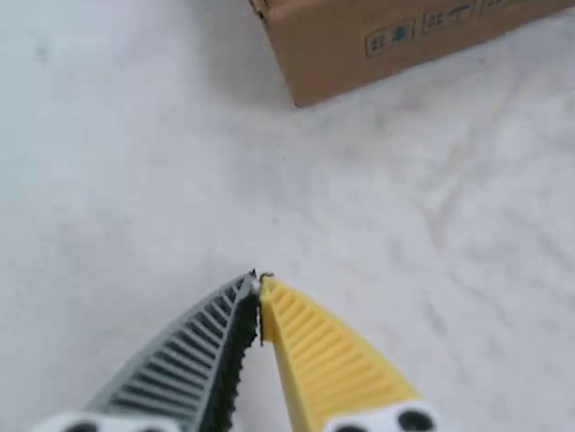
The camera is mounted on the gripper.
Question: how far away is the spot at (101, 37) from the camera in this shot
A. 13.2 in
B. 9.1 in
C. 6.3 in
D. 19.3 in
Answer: B.

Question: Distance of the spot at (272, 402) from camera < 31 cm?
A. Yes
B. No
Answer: A.

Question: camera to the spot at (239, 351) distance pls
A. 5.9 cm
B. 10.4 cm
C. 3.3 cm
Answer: B.

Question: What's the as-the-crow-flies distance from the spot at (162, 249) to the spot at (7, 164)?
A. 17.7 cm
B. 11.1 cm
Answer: B.

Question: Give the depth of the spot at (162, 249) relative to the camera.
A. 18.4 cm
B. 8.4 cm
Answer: A.

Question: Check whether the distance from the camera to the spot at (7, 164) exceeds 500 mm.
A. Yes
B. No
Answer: B.

